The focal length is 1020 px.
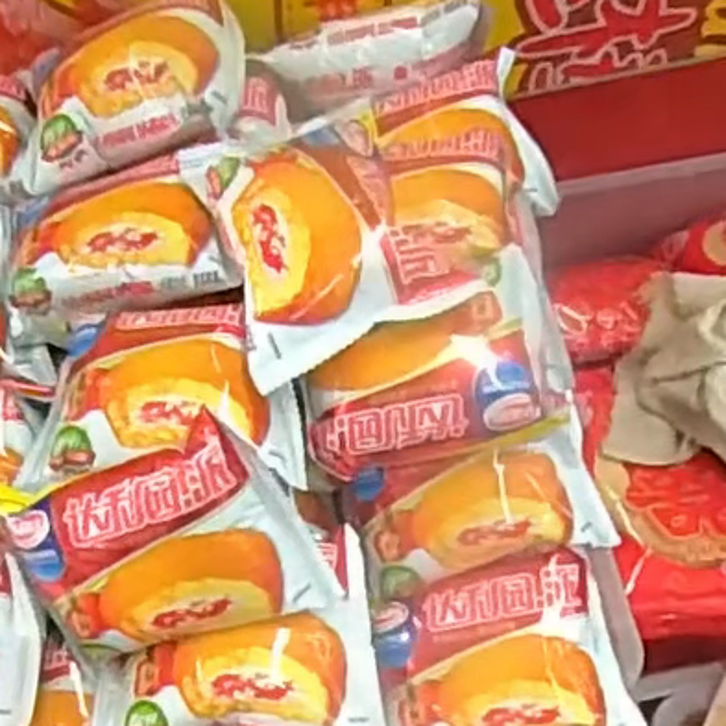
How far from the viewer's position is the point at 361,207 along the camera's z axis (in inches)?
13.59

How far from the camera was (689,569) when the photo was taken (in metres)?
0.51

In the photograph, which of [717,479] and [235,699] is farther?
[717,479]

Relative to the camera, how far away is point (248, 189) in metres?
0.36

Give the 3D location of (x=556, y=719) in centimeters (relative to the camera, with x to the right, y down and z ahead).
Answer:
(7.1, 13.1, 37.4)

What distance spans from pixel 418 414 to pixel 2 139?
0.671 ft

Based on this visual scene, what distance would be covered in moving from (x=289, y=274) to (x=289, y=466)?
0.07 m

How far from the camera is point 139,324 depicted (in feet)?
1.19

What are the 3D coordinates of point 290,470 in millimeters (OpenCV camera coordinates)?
(-25, 37, 350)

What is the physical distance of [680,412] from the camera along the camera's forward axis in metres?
0.54

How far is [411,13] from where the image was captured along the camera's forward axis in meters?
0.45

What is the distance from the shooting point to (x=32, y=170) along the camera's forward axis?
0.40m

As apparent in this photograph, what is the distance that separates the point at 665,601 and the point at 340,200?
0.28 metres

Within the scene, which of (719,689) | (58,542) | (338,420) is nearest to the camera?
(58,542)

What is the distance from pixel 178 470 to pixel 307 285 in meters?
0.07

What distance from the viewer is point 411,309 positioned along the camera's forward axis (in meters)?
0.35

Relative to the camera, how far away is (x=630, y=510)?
1.722ft

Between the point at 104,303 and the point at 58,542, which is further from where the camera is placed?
the point at 104,303

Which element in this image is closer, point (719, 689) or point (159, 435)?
point (159, 435)

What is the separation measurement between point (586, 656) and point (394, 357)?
134 mm

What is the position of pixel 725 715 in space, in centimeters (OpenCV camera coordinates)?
(17.0, 16.6, 48.5)

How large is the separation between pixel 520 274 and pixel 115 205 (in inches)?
5.89

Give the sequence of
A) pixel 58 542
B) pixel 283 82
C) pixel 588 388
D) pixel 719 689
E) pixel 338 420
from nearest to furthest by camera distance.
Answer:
pixel 58 542 < pixel 338 420 < pixel 283 82 < pixel 719 689 < pixel 588 388
